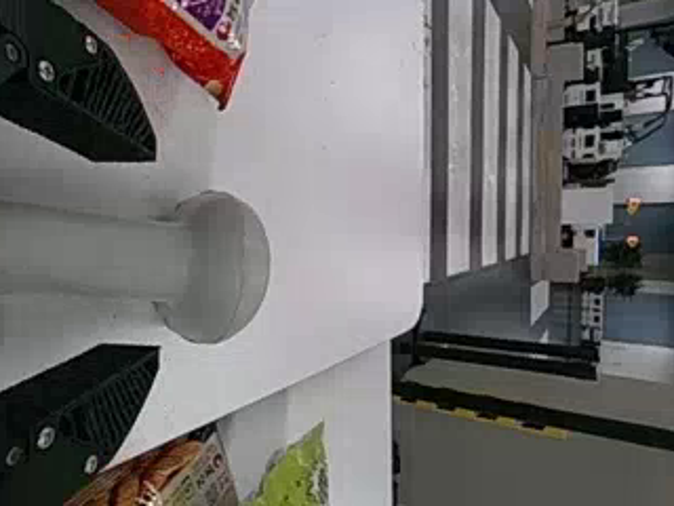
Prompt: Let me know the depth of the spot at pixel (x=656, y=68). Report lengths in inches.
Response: 485.2

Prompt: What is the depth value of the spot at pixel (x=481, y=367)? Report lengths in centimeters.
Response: 282.8

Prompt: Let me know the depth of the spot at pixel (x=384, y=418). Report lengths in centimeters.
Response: 57.7

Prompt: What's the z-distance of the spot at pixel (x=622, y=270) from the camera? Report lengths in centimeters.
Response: 1368.4

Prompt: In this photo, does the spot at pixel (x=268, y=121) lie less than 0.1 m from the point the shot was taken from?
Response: No.

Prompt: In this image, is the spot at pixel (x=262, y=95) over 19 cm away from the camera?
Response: Yes.

